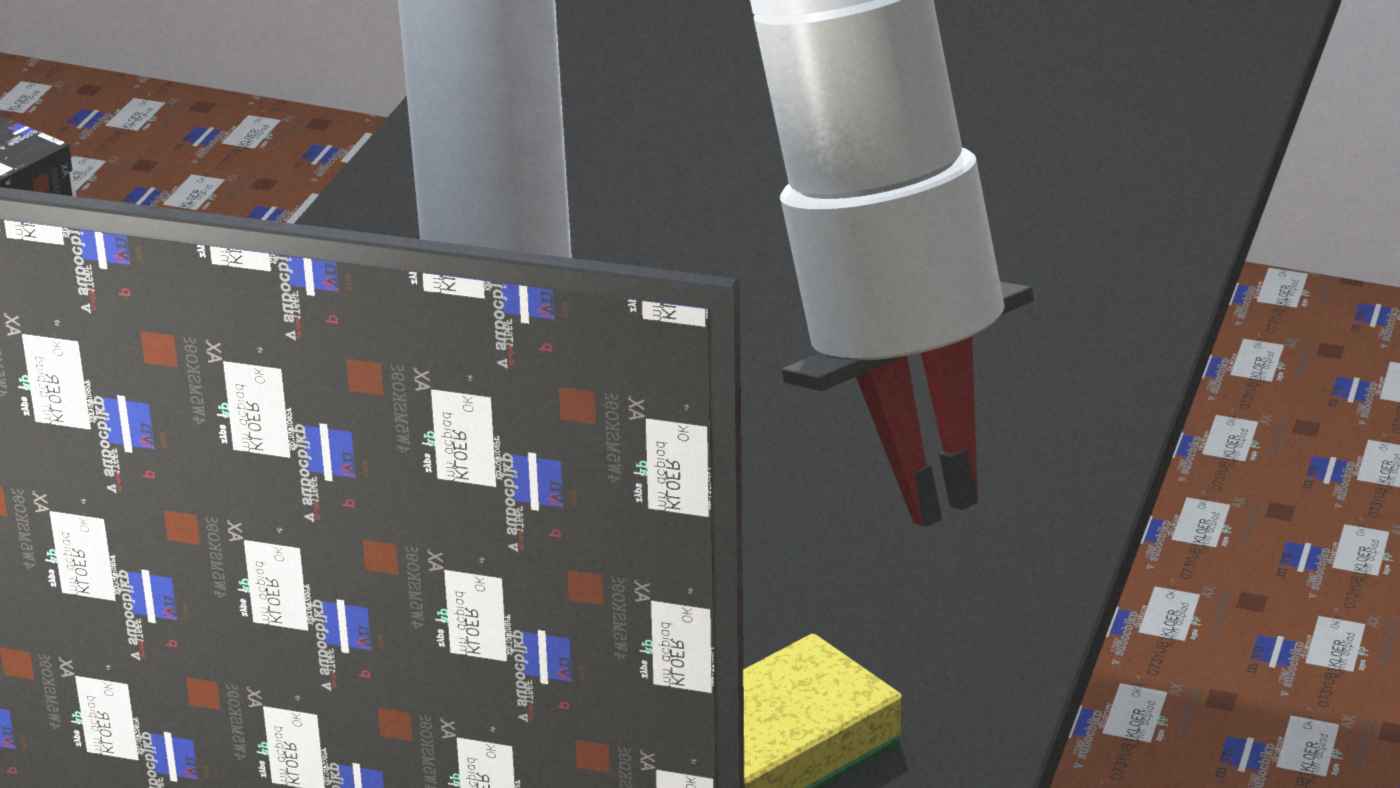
The depth of the sponge at (814, 717) is 1.58 m.
The point at (1214, 282) has a depth from the camera of 2.00 m.
From the lens, the point at (857, 729) is about 1.58 m away.
